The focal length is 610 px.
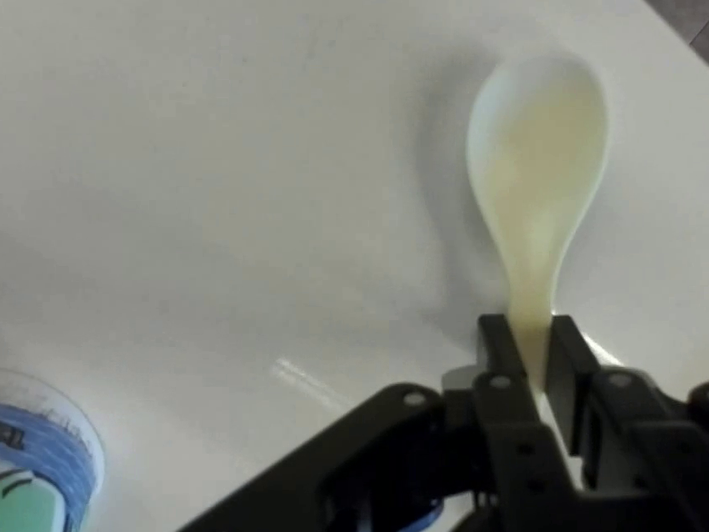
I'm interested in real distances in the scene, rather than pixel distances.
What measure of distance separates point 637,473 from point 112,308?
14.4 cm

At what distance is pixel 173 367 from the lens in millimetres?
187

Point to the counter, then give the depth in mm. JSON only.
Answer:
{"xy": [216, 181], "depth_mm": 169}

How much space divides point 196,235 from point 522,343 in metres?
0.095

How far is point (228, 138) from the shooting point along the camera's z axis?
16.5cm

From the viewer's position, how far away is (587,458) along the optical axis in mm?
127

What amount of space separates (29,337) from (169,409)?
0.043 metres

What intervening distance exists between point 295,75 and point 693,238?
121 mm

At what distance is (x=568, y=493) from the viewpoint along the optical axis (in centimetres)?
8.4

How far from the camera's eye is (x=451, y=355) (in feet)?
0.604

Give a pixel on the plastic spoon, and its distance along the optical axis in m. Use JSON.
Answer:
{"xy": [537, 153], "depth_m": 0.158}

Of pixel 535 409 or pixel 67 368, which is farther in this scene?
pixel 67 368

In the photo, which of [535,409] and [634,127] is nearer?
[535,409]

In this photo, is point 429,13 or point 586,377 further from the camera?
point 429,13

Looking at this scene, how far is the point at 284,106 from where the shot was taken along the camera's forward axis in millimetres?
162

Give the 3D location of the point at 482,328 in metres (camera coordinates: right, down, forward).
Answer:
(0.034, 0.017, 0.157)

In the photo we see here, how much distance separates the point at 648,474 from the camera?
0.091m

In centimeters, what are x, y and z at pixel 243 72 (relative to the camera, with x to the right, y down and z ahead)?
(-2.8, -4.9, 16.0)

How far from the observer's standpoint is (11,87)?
0.162 meters
